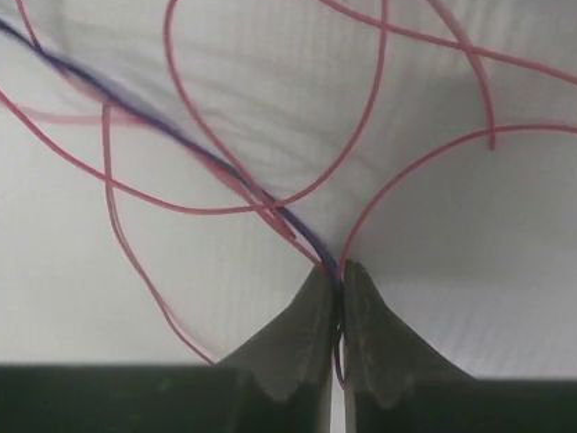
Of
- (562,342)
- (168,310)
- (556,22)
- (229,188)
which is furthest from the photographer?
(168,310)

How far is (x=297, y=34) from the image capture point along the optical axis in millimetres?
141

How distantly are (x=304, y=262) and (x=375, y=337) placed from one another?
0.07 meters

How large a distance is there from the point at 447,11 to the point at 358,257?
0.228 ft

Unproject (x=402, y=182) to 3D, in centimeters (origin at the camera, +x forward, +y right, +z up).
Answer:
(14.2, 3.1, 1.0)

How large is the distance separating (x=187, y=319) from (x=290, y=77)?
91 millimetres

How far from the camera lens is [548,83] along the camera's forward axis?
0.395 feet

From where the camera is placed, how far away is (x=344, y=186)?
0.489ft

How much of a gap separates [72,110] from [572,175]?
0.15 m

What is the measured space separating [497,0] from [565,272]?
2.73 inches

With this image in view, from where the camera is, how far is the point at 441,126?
0.13m

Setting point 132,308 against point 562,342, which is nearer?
point 562,342

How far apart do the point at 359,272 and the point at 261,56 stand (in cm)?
6.4

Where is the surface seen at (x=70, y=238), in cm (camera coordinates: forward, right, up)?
(19.8, -7.6, -0.7)

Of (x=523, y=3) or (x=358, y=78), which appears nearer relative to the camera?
(x=523, y=3)

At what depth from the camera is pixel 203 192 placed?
0.553 ft

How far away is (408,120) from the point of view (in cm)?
13.6

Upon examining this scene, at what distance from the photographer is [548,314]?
0.14 m

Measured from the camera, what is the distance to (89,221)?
7.54 inches

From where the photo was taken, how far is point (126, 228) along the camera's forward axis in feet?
0.61

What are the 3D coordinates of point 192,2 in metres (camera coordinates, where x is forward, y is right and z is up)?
(0.151, -0.026, 0.059)

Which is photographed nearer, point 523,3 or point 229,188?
point 523,3

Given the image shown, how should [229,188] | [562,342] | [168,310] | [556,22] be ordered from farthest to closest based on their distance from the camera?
1. [168,310]
2. [229,188]
3. [562,342]
4. [556,22]
